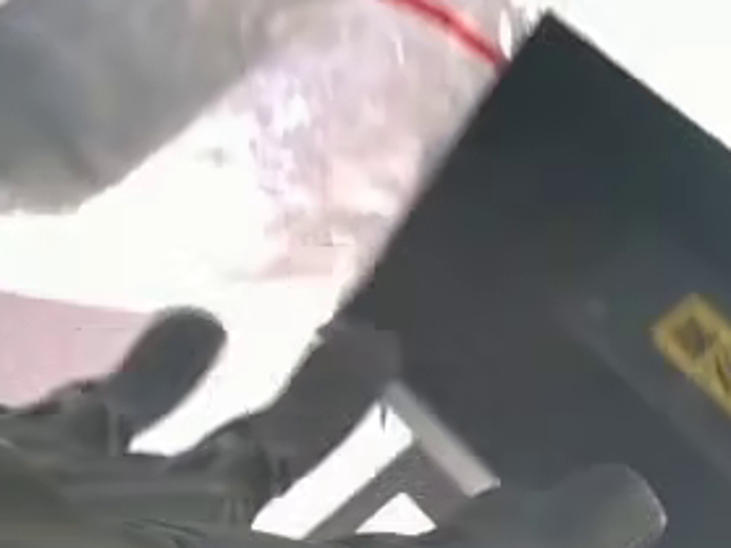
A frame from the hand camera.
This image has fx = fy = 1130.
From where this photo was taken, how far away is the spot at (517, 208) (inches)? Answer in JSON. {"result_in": 14.5}
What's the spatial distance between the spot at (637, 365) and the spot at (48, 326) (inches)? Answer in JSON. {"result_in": 6.9}
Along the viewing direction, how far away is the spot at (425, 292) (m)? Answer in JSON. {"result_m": 0.358}
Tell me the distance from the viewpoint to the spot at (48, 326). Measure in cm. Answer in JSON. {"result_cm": 33.4}
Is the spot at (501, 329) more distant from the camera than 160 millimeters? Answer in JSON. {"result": true}
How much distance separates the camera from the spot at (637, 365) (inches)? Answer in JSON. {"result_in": 13.4}
